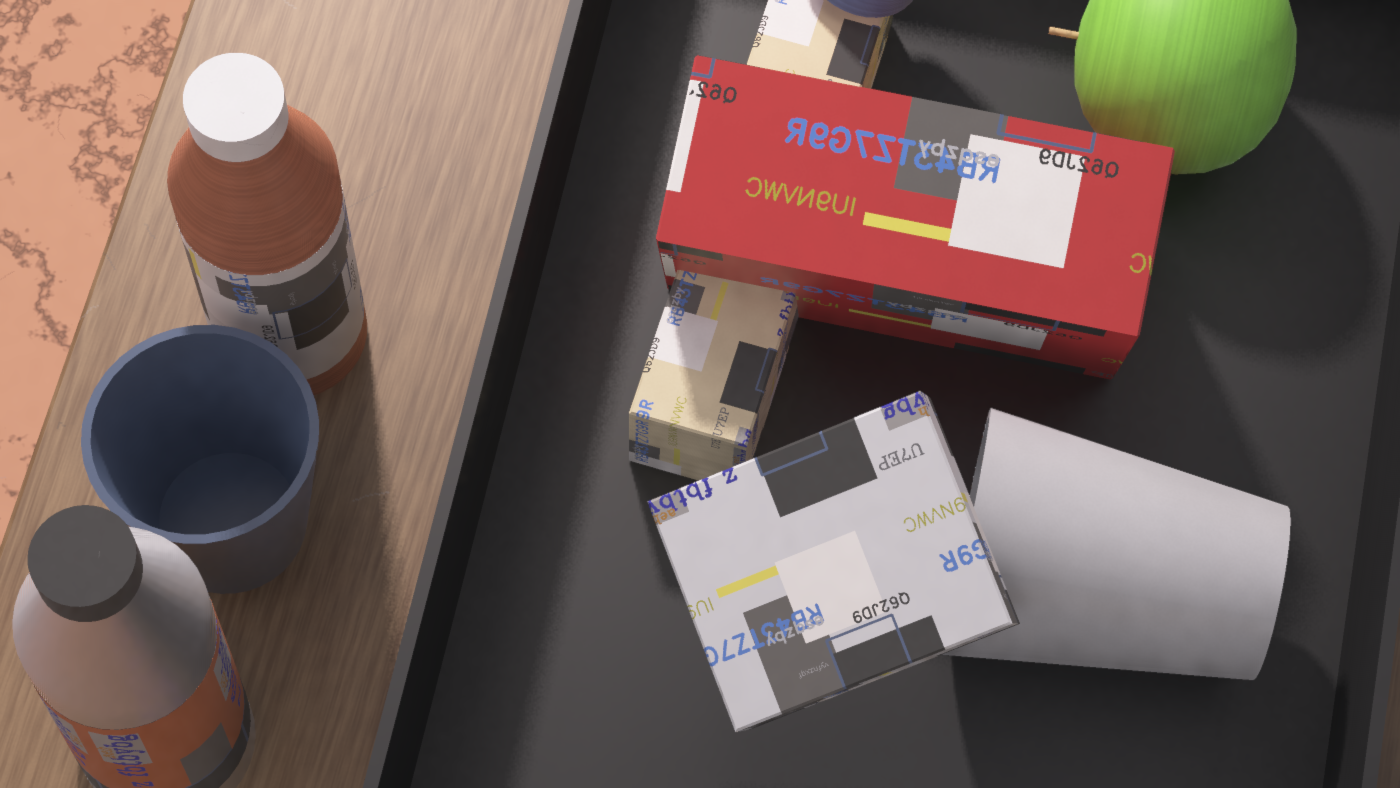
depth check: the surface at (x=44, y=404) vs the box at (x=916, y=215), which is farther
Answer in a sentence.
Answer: The surface at (x=44, y=404), it's more distant.
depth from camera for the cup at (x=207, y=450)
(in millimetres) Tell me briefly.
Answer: Estimated at 1055 millimetres.
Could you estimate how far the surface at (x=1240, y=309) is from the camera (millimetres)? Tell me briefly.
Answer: Approximately 1088 millimetres.
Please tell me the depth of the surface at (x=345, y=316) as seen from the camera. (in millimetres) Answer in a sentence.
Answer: Its depth is about 1040 millimetres.
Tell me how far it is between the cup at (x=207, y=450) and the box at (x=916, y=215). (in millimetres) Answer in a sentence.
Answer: I'd say 254 millimetres.
